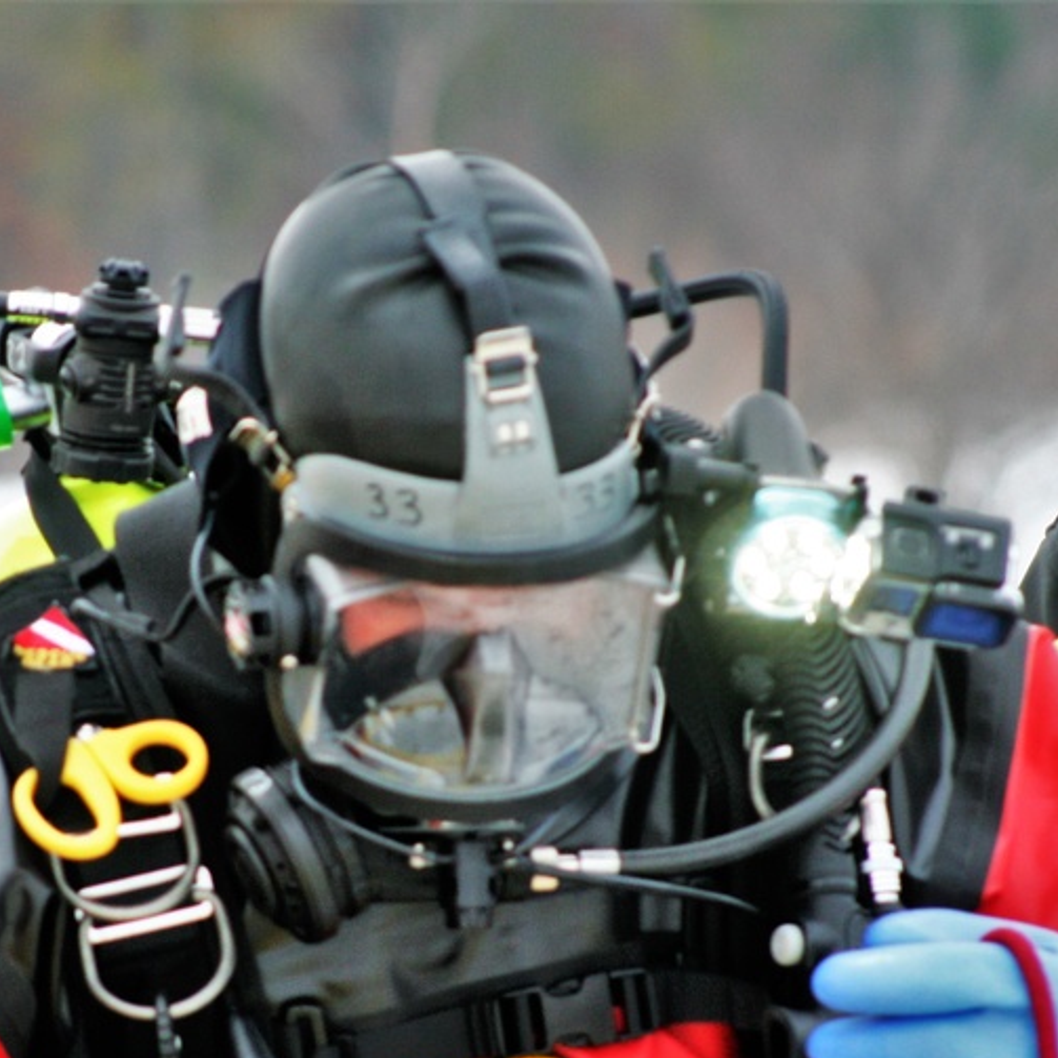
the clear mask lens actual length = 0.17 m.
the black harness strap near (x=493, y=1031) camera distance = 1.73 m.
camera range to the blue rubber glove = 1.64 m.
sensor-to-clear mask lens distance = 1.65 m.
